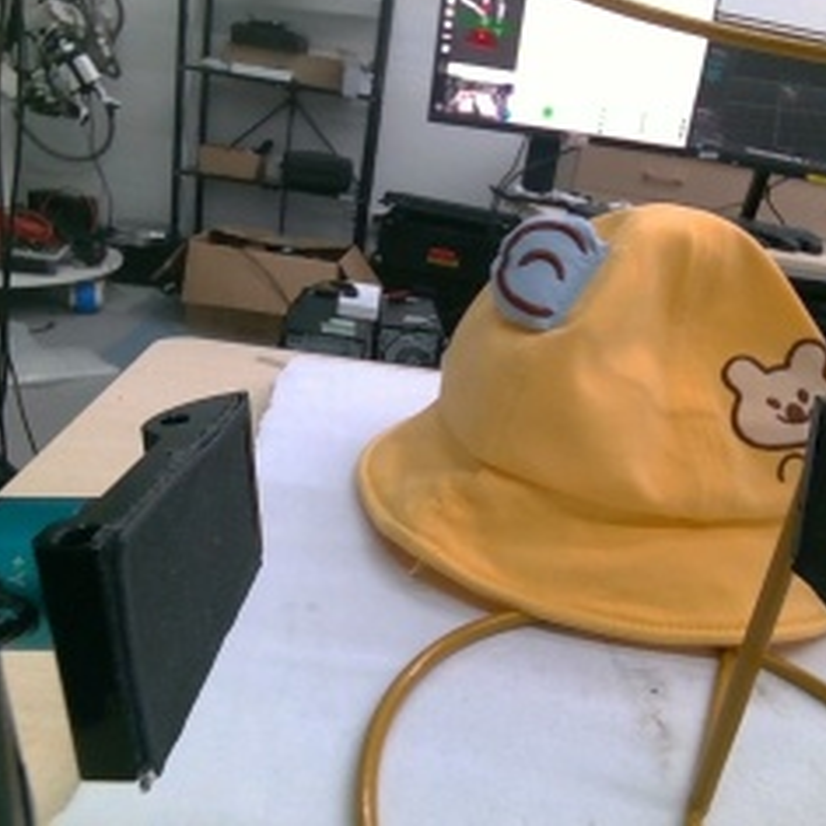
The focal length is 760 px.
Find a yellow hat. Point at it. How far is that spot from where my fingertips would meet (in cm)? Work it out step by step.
Where the fingertips would meet: pixel (520, 456), depth ≈ 11.4 cm
Yellow hat: pixel (586, 477), depth ≈ 25.7 cm
Forward = object depth - fingertip depth = 25.7 - 11.4 = 14.3 cm
Right of the fingertips ≈ 3.5 cm
Down from the fingertips ≈ 1.7 cm
Total distance = sqrt(forward^2 + right^2 + down^2) = sqrt(14.3^2 + 3.5^2 + 1.7^2) = 14.8 cm
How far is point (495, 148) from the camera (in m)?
3.129
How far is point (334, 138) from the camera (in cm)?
321.6
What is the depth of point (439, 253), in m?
2.857
